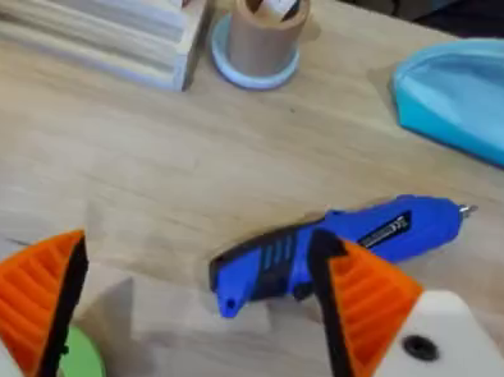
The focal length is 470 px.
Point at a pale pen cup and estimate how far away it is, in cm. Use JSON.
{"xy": [259, 45], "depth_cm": 36.8}
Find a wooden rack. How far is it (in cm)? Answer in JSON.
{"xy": [94, 32], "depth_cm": 38.3}
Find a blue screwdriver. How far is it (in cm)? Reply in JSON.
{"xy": [425, 225], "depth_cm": 33.8}
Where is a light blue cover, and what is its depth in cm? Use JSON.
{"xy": [502, 95], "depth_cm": 37.2}
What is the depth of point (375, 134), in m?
0.413
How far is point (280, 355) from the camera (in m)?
0.343
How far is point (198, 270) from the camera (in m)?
0.355
